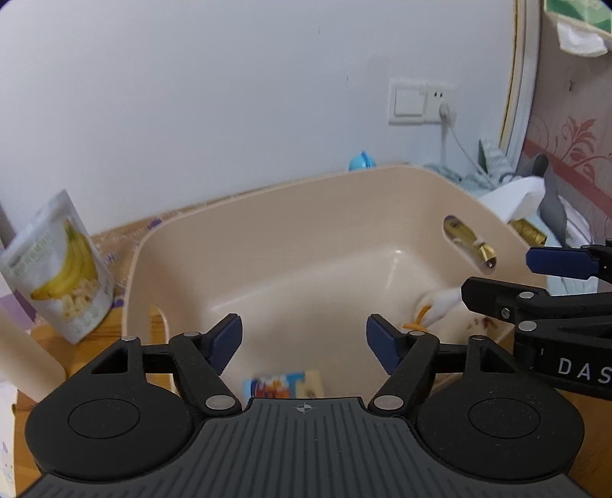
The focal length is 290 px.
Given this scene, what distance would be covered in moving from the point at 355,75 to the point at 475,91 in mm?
320

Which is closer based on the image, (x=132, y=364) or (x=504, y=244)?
(x=132, y=364)

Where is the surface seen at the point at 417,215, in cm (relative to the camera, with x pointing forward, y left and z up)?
(30.6, -12.9, 4.0)

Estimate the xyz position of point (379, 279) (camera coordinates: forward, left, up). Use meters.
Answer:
(0.318, -0.086, -0.033)

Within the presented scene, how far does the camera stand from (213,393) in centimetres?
6.5

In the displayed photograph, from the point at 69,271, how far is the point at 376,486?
35.3cm

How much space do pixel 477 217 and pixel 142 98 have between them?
18.16 inches

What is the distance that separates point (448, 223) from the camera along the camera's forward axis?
0.27 m

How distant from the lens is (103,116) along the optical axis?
0.32 m

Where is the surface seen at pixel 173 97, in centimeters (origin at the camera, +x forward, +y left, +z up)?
(35.1, 19.6, 22.9)

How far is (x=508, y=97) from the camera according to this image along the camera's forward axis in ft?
1.71

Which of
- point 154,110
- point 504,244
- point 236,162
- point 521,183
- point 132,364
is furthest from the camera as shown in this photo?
point 236,162

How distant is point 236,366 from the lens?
0.820ft

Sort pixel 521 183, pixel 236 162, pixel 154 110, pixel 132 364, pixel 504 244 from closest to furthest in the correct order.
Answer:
1. pixel 132 364
2. pixel 504 244
3. pixel 521 183
4. pixel 154 110
5. pixel 236 162

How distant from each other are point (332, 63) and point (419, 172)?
260mm

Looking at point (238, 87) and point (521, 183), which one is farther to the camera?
point (238, 87)

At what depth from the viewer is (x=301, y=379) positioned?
22.7 centimetres

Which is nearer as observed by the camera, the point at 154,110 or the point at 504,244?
the point at 504,244

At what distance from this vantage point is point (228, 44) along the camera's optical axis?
0.33m

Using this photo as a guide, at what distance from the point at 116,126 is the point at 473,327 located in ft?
1.70

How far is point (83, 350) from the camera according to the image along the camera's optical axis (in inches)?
10.14

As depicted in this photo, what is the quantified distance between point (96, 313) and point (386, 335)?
340 millimetres

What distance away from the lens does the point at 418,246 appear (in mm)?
325
